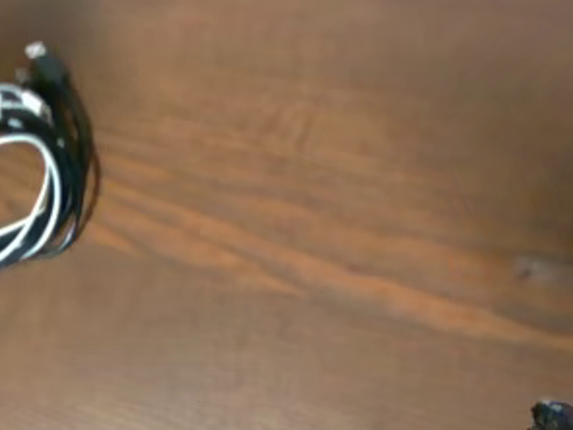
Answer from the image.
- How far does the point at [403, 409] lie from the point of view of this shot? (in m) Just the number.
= 0.329
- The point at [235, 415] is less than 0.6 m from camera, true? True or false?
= true
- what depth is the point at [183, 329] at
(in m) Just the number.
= 0.356
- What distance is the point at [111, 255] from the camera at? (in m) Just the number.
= 0.376
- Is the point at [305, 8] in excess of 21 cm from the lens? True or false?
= true
